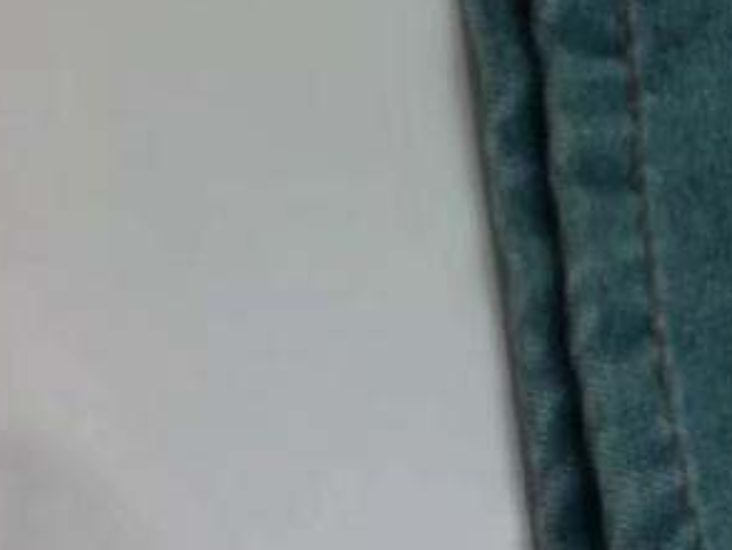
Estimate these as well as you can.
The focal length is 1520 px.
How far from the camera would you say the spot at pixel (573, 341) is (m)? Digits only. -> 0.182
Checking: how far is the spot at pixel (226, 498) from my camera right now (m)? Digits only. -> 0.162
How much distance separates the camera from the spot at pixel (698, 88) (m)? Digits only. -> 0.196
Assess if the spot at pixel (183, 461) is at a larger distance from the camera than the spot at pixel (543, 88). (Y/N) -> N.
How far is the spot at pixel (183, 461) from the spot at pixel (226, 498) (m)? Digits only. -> 0.006
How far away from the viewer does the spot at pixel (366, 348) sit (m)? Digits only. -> 0.173
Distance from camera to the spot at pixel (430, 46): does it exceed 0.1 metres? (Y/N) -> Y.
